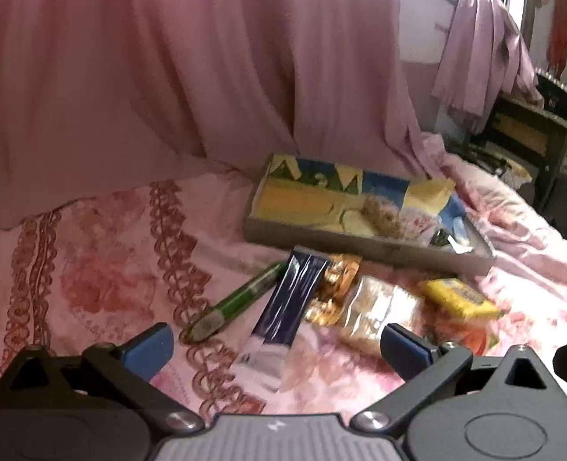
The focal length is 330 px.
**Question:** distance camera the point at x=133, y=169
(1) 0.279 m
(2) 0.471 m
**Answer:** (2)

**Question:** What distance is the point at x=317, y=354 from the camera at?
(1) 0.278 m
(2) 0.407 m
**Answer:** (1)

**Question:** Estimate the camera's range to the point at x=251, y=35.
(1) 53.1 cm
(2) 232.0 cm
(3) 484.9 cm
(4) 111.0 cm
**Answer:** (1)

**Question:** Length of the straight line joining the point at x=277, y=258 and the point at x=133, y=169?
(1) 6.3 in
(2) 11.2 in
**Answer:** (2)

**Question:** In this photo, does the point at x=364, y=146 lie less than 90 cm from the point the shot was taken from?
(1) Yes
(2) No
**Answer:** (1)

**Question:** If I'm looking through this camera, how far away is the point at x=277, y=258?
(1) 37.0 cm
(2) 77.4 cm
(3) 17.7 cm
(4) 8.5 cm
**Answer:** (1)

